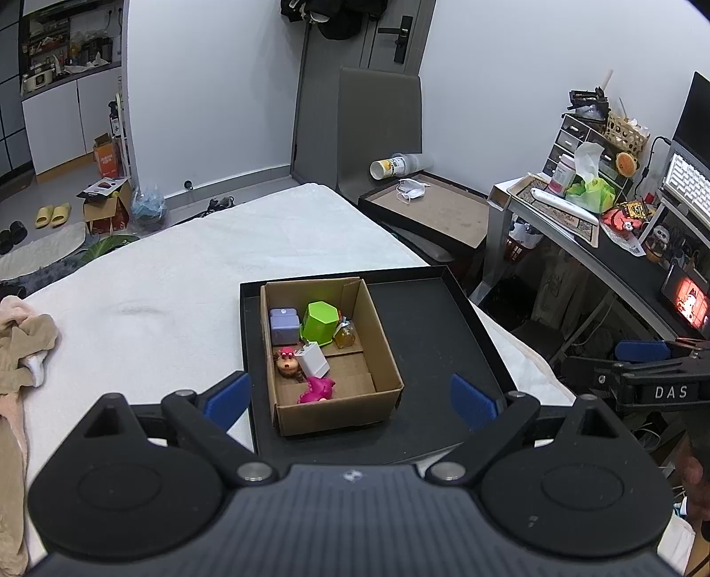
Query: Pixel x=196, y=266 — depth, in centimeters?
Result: Somewhere near 61.7 cm.
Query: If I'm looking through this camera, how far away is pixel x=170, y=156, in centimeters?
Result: I'd say 133.8 cm.
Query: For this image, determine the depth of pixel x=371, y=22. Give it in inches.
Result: 40.7 in, roughly.
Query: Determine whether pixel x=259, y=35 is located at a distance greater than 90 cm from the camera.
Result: yes
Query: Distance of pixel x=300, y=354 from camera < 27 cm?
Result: no
